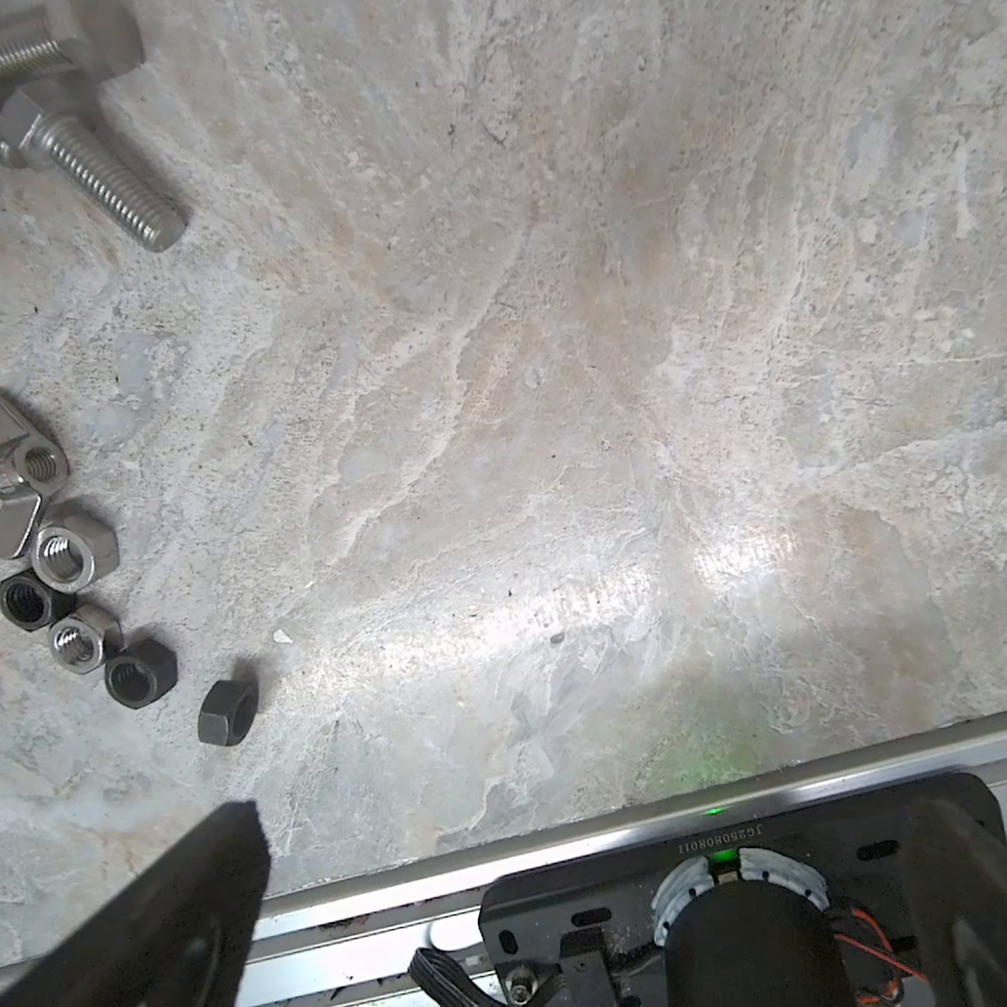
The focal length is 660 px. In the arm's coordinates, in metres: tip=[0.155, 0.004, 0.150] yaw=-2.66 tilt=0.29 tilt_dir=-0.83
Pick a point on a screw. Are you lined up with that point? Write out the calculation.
Screw: pixel (76, 33)
Going straight down, the gripper lands at: (603, 539)
Error right in the picture: about -0.151 m
Error up in the picture: about 0.148 m
Picture right, in the arm's axes = (cos(yaw), sin(yaw)) = (cos(-2.66), sin(-2.66)) = (-0.886, -0.463)
Picture up, in the arm's axes = (-sin(yaw), cos(yaw)) = (0.463, -0.886)
Move = error right * picture right + error up * picture up = -0.151 * (-0.886, -0.463) + 0.148 * (0.463, -0.886) = (0.202, -0.061) m
Target = tip + move = (0.155, 0.004) + (0.202, -0.061) = (0.357, -0.057) m
Length of the move = sqrt(0.202^2 + (-0.061)^2) = 0.211 m
Lined up (within 0.02 m)? 0.211 >= 0.02, so no
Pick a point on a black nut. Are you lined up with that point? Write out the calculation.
Black nut: pixel (140, 675)
Going straight down, the gripper lands at: (603, 539)
Error right in the picture: about -0.177 m
Error up in the picture: about -0.051 m
Picture right, in the arm's axes = (cos(yaw), sin(yaw)) = (cos(-2.66), sin(-2.66)) = (-0.886, -0.463)
Picture up, in the arm's axes = (-sin(yaw), cos(yaw)) = (0.463, -0.886)
Move = error right * picture right + error up * picture up = -0.177 * (-0.886, -0.463) + (-0.051) * (0.463, -0.886) = (0.133, 0.127) m
Target = tip + move = (0.155, 0.004) + (0.133, 0.127) = (0.288, 0.131) m
Length of the move = sqrt(0.133^2 + 0.127^2) = 0.184 m
Lined up (within 0.02 m)? 0.184 >= 0.02, so no
